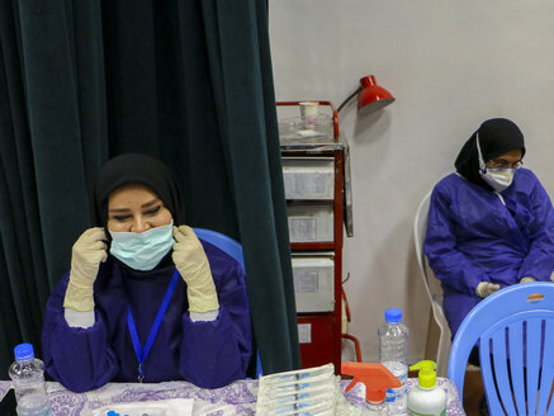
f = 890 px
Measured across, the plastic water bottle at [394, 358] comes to 0.05m.
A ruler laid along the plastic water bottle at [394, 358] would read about 0.22m.
